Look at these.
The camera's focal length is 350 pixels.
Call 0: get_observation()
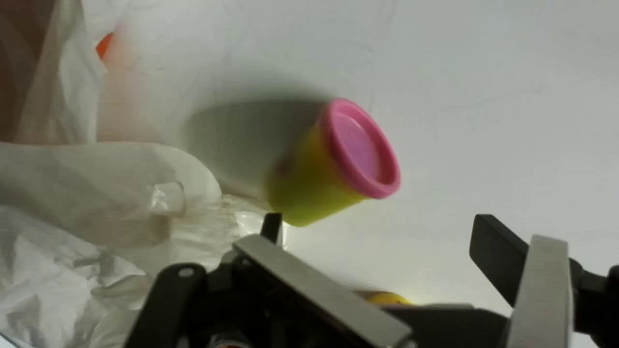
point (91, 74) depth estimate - 16.7 centimetres
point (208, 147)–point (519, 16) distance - 18.3 centimetres
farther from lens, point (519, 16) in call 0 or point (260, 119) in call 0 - point (260, 119) in call 0
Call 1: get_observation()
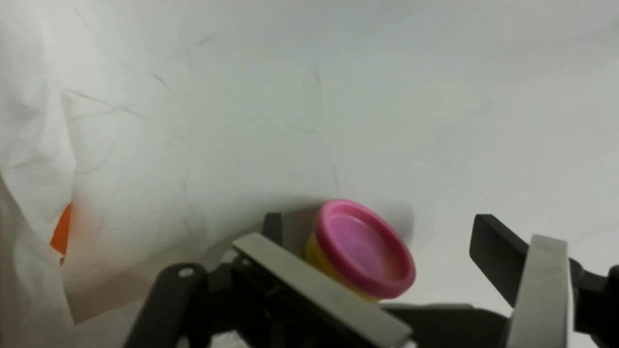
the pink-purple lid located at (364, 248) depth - 17.0 centimetres
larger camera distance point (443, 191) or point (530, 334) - point (443, 191)
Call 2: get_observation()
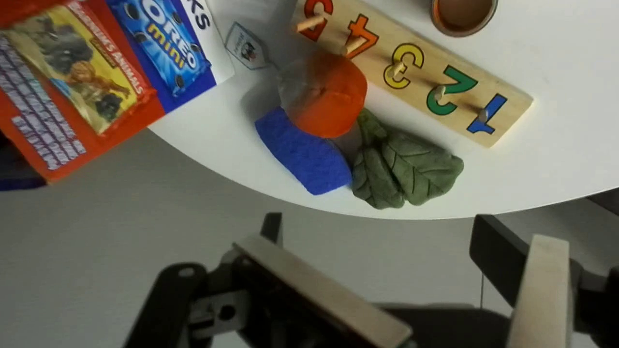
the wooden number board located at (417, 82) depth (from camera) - 31.1 centimetres
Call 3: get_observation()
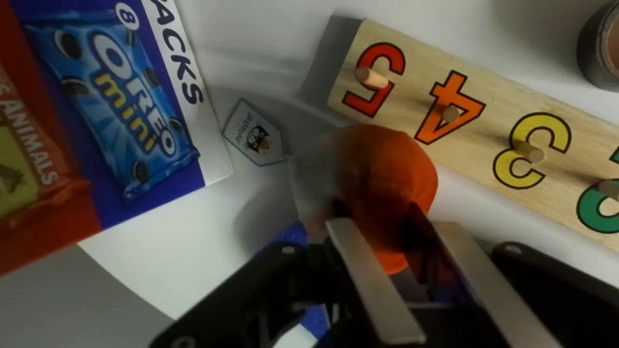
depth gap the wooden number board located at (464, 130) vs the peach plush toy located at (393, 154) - 4.3 centimetres
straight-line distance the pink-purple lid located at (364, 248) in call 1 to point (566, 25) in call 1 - 13.3 centimetres
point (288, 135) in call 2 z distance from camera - 38.6 centimetres
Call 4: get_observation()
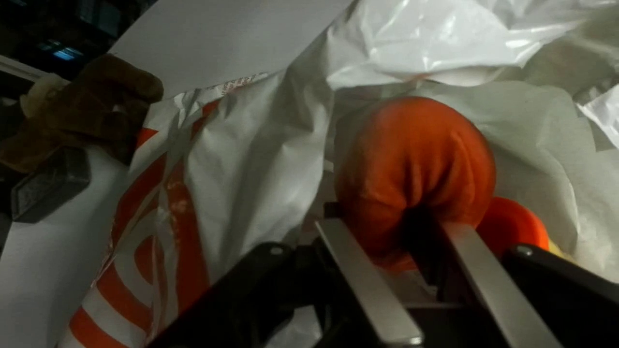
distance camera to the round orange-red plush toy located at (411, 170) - 11.6 centimetres
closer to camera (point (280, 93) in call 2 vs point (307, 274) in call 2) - point (307, 274) in call 2
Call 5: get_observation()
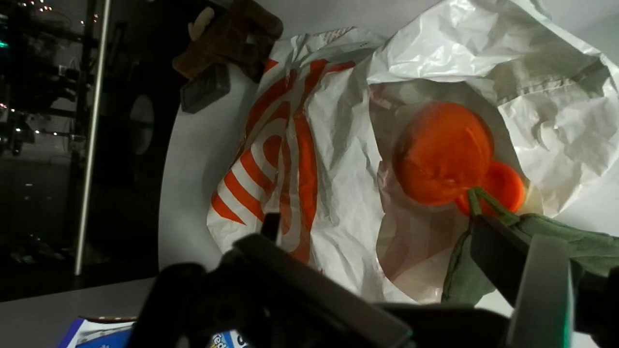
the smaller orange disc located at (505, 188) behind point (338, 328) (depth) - 16.9 centimetres
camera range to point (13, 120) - 234.4 centimetres
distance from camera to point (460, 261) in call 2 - 83.1 centimetres
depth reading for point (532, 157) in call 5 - 24.2 centimetres
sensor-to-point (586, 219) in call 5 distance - 29.5 centimetres
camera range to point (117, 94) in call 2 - 27.3 centimetres
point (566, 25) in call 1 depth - 15.5 centimetres
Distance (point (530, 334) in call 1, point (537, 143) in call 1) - 12.7 centimetres
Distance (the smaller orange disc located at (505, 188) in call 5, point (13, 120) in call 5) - 298.9 centimetres
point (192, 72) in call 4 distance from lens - 40.5 centimetres
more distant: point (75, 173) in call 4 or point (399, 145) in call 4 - point (75, 173) in call 4
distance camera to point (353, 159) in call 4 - 12.4 centimetres
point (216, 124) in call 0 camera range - 22.2 centimetres
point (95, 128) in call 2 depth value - 25.9 centimetres
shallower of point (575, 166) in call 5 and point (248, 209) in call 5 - point (575, 166) in call 5
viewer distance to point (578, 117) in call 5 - 22.6 centimetres
